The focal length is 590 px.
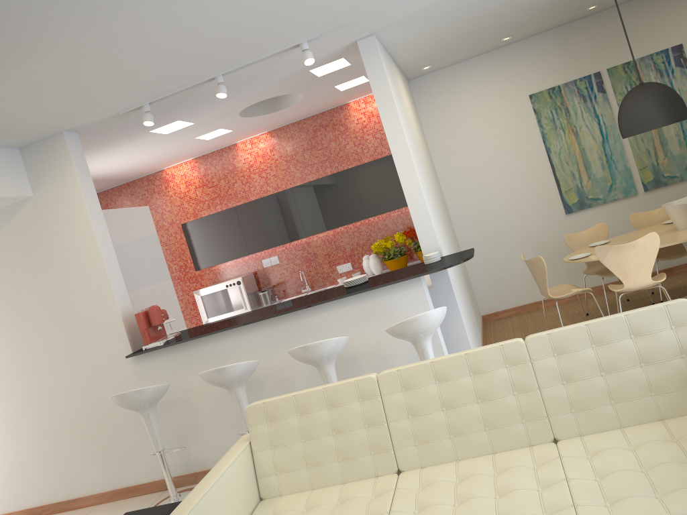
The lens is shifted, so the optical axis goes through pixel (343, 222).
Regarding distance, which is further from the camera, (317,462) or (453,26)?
(453,26)

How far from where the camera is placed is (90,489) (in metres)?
5.26

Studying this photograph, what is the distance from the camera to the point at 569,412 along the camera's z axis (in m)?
2.84

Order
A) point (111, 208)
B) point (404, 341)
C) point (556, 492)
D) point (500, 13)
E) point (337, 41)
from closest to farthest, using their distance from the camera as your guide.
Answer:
point (556, 492), point (404, 341), point (337, 41), point (500, 13), point (111, 208)

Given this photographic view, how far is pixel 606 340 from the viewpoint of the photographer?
285cm

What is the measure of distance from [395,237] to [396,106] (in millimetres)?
2318

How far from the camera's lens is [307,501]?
9.93 feet

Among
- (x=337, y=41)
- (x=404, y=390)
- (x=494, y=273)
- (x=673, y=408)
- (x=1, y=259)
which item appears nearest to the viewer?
(x=673, y=408)

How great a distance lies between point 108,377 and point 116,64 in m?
2.73

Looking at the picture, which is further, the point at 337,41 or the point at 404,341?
the point at 337,41

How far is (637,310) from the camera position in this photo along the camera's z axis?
2838 millimetres

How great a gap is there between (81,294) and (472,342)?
345cm

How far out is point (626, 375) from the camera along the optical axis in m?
2.79

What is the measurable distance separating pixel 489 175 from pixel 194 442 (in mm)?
4542

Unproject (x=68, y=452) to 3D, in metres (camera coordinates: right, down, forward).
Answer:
(-2.45, 2.05, 5.28)

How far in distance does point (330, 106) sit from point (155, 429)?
4.46m

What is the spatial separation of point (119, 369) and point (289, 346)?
5.14ft

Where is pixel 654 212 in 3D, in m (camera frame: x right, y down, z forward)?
(3.35, -0.11, 6.39)

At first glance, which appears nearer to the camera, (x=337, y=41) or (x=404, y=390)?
(x=404, y=390)

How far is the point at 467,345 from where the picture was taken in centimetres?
505

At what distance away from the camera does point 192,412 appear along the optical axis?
498 cm

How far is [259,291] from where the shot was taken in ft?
25.6

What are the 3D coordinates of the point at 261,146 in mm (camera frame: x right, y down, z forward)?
(-1091, -1016, 7947)
